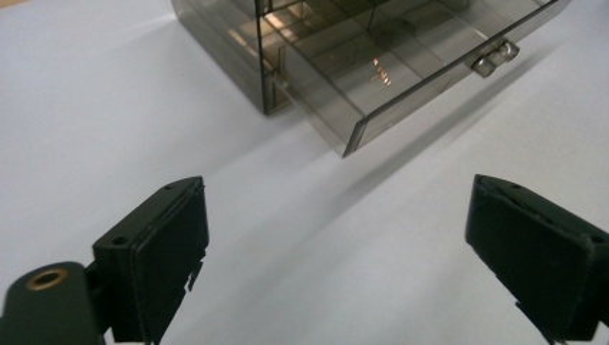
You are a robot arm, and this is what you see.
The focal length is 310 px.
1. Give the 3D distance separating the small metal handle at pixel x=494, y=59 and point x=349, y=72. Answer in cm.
9.6 centimetres
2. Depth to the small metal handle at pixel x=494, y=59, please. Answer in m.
0.183 metres
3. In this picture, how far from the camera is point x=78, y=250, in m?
0.161 metres
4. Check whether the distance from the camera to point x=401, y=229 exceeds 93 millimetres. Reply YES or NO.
YES
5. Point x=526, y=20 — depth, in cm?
18.4 centimetres
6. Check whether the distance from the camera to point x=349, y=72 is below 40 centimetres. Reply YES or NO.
YES
